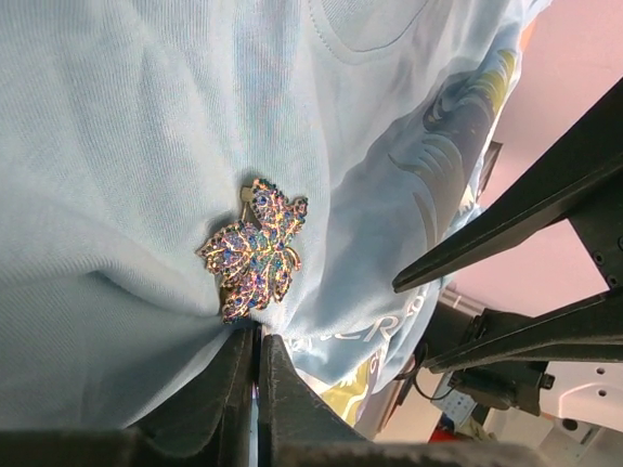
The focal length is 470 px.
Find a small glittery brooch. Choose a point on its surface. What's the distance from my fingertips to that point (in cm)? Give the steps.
Where the fingertips would meet: at (258, 339), depth ≈ 14.8 cm
Small glittery brooch: at (248, 255), depth ≈ 13.1 cm
Forward = object depth - fingertip depth = 13.1 - 14.8 = -1.7 cm
Right of the fingertips ≈ -0.2 cm
Down from the fingertips ≈ -2.6 cm
Total distance = √(forward² + right² + down²) = √((-1.7)² + (-0.2)² + (-2.6)²) = 3.1 cm
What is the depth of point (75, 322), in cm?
9.0
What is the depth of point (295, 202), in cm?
14.1
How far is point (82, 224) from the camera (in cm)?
8.1
